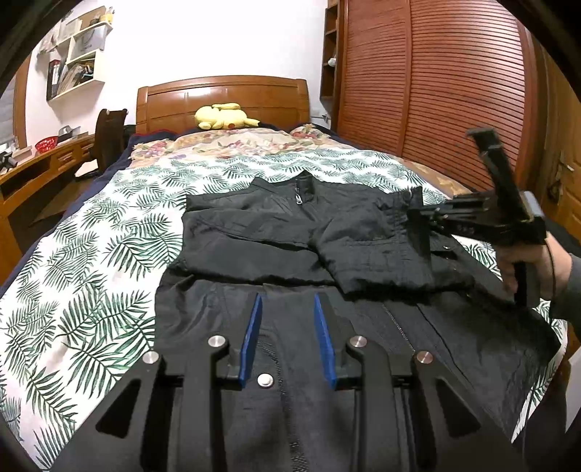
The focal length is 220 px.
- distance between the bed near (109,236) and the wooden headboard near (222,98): 1560 mm
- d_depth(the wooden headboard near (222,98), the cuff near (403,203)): 1142 mm
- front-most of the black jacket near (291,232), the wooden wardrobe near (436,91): the black jacket
